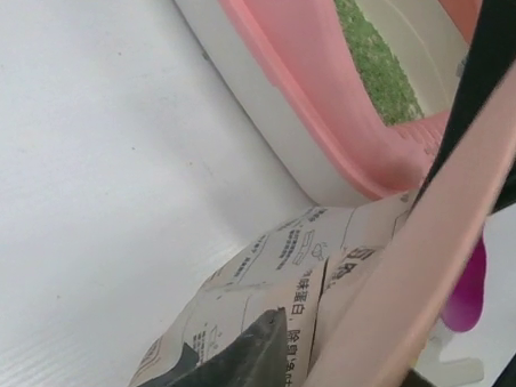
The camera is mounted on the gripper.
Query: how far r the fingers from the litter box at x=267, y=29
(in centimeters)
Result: I'd put it at 28.6 cm.
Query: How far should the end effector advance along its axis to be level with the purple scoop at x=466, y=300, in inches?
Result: Looks like 6.1 in.
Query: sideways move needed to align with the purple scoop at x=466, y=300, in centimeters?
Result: Maybe 11.3 cm right.
